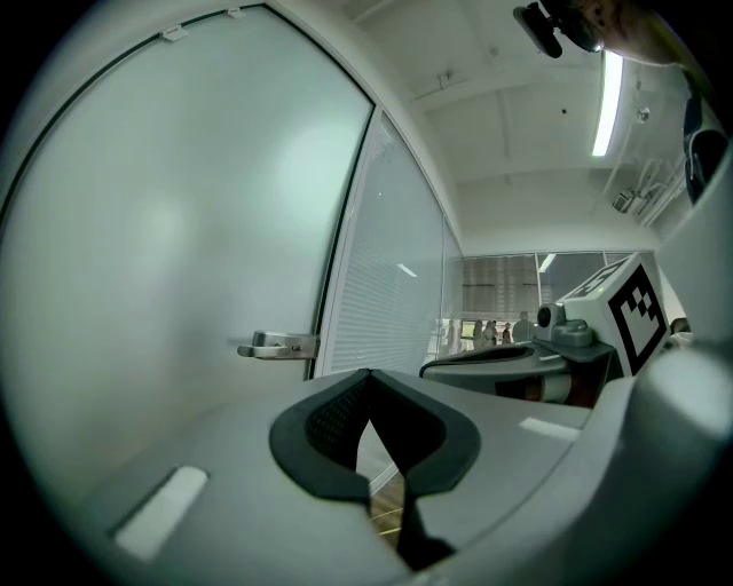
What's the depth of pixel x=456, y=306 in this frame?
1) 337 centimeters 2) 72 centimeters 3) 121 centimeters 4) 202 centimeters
4)
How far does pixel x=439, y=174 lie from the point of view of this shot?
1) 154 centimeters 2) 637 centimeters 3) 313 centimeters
1)
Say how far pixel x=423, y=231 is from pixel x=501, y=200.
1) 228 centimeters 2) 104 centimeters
1)
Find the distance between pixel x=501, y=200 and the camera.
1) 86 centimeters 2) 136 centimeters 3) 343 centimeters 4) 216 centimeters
4)
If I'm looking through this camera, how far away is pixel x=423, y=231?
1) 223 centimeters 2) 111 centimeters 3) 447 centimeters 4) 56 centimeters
2)
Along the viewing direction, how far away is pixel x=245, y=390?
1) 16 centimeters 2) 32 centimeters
2)
